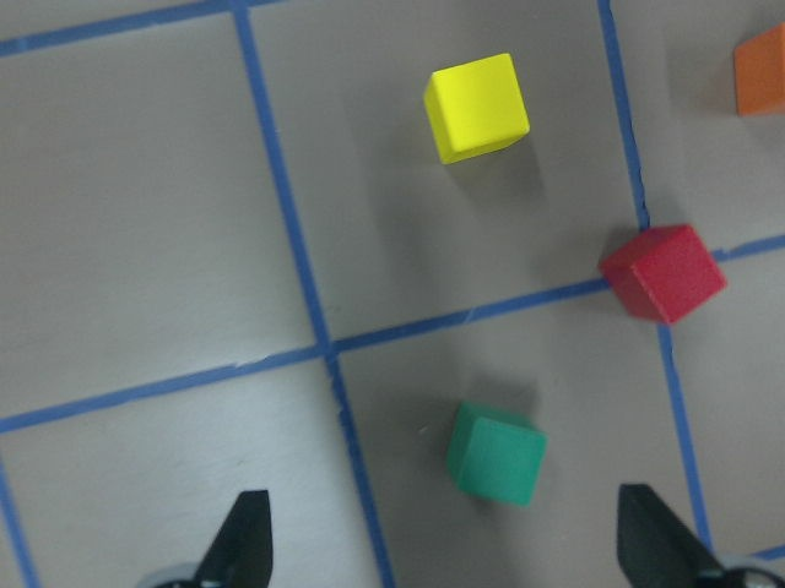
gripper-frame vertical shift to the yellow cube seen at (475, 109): Up: 14.8 centimeters.
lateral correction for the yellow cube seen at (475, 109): Right.
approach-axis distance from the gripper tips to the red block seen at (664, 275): 20.8 centimeters.
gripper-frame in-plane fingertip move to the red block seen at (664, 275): Right: 15.6 centimeters / up: 4.8 centimeters.
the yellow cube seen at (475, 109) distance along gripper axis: 20.1 centimeters.
